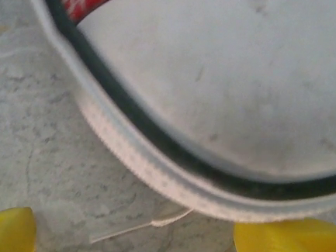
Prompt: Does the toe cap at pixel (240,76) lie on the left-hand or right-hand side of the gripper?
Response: right

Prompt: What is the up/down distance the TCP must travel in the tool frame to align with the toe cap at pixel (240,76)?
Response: up by 0.054 m

